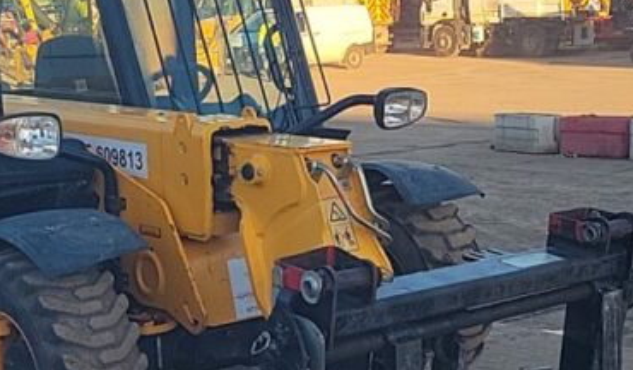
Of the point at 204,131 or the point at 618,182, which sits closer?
the point at 204,131

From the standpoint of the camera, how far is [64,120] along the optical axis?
5.40 metres

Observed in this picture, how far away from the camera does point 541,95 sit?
25.4 meters

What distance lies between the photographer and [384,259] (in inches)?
196

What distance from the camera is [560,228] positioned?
16.0 ft

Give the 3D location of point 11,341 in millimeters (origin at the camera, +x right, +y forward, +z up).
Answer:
(-1227, 4981, -631)

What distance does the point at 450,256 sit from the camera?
18.1ft

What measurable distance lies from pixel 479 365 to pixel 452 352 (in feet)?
5.61

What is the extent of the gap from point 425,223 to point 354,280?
5.01ft

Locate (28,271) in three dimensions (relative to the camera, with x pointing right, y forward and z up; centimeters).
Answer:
(-110, 474, -33)

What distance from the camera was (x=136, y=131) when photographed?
5049mm

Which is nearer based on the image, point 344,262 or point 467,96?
point 344,262

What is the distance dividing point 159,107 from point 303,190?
3.02ft

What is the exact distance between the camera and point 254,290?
15.9ft

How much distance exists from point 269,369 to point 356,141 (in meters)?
14.9

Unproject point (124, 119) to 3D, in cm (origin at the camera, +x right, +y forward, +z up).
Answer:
(-79, 514, 27)

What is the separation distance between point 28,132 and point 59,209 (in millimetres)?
454

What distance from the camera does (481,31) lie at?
132ft

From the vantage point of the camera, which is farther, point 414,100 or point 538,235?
point 538,235

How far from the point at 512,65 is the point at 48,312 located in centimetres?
3216

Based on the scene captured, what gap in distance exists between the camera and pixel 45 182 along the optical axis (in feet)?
17.3

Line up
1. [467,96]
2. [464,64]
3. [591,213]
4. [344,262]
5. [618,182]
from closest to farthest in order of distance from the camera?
[344,262] → [591,213] → [618,182] → [467,96] → [464,64]

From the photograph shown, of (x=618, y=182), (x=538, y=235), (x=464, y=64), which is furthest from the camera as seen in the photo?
(x=464, y=64)
